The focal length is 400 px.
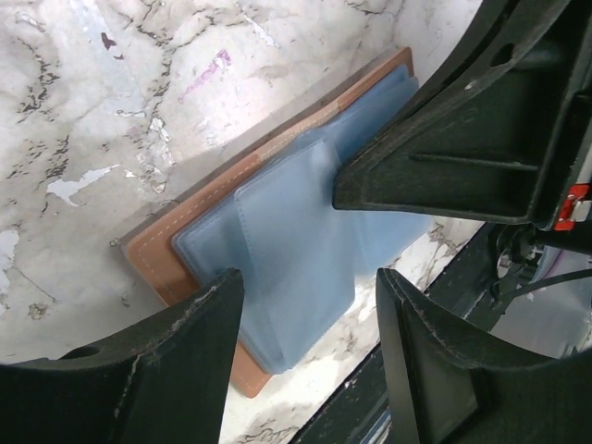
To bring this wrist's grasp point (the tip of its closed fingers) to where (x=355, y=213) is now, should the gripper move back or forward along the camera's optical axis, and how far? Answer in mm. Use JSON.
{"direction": "forward", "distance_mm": 45}

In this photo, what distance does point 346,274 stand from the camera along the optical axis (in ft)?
0.667

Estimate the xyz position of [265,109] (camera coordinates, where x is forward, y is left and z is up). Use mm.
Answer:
(167, 12, 46)

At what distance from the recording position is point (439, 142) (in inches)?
5.88

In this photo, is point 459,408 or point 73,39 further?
point 73,39

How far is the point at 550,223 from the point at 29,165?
0.174 m

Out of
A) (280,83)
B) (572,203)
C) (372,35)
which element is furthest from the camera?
(372,35)

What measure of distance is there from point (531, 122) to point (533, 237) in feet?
0.961

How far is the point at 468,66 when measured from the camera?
5.86 inches

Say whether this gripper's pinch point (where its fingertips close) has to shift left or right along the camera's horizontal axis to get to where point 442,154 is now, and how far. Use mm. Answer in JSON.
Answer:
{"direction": "right", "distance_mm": 51}

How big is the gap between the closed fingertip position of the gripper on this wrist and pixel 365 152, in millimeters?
54

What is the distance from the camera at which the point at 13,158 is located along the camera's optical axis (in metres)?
0.117

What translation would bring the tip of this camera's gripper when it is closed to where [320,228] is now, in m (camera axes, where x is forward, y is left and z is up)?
(0.030, -0.005, 0.017)

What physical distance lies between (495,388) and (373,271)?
17.8 cm

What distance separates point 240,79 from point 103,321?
3.95 inches

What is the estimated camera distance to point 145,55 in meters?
0.133

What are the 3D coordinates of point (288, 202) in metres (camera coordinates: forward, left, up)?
(0.163, 0.003, 0.008)

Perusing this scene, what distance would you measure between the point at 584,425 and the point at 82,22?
0.145 m

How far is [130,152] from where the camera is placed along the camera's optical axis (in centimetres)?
13.7

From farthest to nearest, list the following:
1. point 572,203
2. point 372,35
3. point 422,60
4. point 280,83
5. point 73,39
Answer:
1. point 422,60
2. point 372,35
3. point 280,83
4. point 572,203
5. point 73,39

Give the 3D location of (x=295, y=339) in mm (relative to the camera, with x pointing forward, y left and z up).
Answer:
(186, 0, -54)

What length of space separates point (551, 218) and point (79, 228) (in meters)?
0.165

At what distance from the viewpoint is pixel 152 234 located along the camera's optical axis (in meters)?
0.142

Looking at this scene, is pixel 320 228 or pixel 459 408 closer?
pixel 459 408

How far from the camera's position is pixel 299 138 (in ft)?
0.555

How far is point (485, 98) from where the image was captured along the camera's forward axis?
0.461 feet

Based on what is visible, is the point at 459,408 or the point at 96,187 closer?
the point at 459,408
